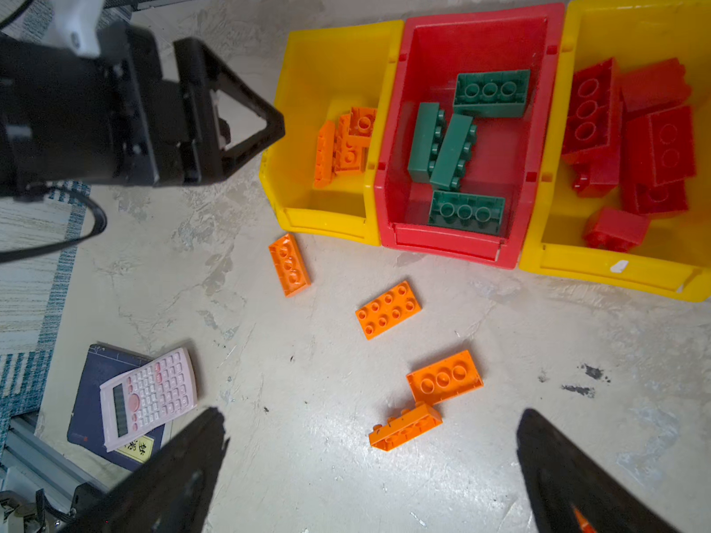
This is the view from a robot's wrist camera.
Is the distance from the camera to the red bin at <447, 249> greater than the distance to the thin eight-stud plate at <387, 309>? No.
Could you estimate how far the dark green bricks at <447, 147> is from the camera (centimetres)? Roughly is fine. 27 cm.
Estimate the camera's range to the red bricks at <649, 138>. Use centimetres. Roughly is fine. 20 cm.
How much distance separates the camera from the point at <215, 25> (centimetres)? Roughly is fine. 46 cm.
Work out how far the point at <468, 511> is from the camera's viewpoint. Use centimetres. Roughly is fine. 27 cm.
